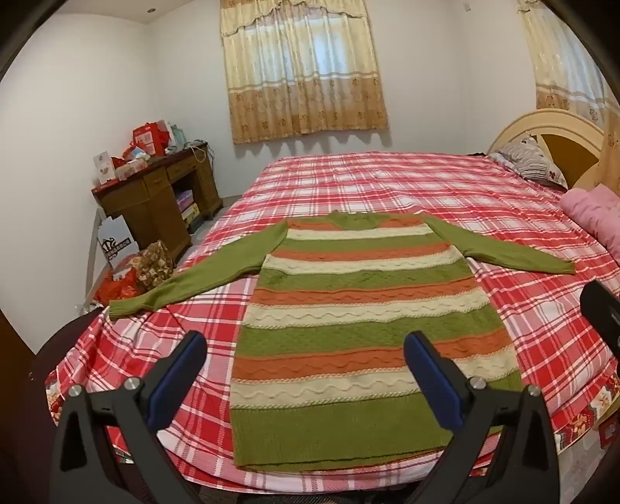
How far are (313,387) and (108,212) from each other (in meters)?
2.046

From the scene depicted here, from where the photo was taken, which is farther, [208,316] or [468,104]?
[468,104]

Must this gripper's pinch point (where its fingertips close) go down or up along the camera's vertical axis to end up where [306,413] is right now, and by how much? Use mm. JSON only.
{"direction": "down", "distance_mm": 146}

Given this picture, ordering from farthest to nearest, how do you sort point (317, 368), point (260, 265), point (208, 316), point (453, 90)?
point (453, 90) → point (260, 265) → point (208, 316) → point (317, 368)

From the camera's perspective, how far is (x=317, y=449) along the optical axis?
0.707ft

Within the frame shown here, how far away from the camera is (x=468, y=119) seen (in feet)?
5.639

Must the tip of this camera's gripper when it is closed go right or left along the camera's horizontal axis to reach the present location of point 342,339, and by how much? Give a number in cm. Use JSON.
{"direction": "right", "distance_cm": 5.5}

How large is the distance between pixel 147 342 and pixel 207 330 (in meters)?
0.118

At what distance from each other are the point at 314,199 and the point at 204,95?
219.6 centimetres

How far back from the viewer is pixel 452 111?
67.38 inches

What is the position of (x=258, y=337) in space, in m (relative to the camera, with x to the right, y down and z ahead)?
(-0.067, 0.107, 0.332)

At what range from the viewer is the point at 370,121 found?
1.895 meters

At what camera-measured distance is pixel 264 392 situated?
272 millimetres

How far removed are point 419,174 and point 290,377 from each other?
1000 millimetres

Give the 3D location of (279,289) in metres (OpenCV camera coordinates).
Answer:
(-0.041, 0.042, 0.406)

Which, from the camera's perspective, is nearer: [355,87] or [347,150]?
[355,87]

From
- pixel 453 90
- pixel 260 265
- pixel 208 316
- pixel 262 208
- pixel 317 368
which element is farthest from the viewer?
pixel 453 90

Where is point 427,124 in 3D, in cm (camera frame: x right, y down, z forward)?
(125.2, -141.7, 185.5)

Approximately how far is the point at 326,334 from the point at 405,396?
0.143m

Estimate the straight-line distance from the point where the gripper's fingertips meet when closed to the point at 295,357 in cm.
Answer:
19.8

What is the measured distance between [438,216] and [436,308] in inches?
14.42

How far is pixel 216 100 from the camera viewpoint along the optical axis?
190.6 centimetres

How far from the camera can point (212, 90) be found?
183.4 cm

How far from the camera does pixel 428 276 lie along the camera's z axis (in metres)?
0.396

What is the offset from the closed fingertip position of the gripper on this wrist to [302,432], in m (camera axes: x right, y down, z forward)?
(-0.001, 0.165, 0.101)

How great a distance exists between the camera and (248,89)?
180.7 cm

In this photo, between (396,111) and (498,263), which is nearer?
(498,263)
